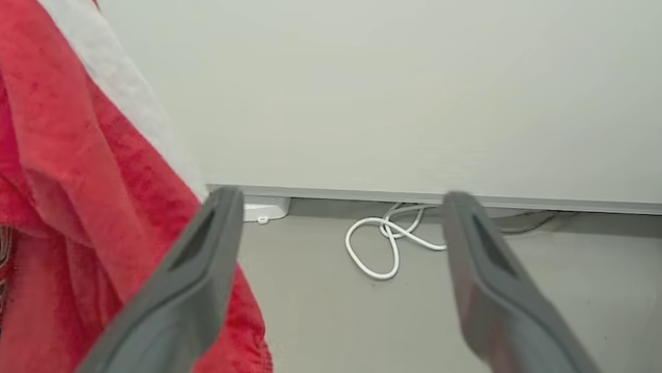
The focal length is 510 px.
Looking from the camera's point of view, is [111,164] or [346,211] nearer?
[111,164]

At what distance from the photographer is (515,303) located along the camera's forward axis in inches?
2.99

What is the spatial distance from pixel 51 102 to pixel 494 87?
646mm

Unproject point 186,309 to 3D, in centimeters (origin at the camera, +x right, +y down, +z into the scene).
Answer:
(-2.2, 1.9, 7.9)

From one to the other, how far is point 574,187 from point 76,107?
744mm

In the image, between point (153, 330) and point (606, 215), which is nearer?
point (153, 330)

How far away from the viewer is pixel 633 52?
0.616 meters

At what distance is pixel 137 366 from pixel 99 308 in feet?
0.359

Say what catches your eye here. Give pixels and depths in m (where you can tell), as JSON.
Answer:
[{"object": "garment", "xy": [39, 151], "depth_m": 0.140}, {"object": "coiled white cable", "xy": [392, 240]}]

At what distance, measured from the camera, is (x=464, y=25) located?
2.184ft

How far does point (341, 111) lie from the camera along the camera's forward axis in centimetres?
80.5

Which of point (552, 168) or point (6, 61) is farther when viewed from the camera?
point (552, 168)

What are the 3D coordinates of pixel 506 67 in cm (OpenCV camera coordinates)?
(23.8, -16.2, 67.9)

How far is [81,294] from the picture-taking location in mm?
164

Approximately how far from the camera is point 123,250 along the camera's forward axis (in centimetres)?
15.2

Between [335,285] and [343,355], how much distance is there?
13.9cm

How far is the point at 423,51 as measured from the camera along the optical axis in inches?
27.73

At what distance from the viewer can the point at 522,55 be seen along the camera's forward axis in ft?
2.176
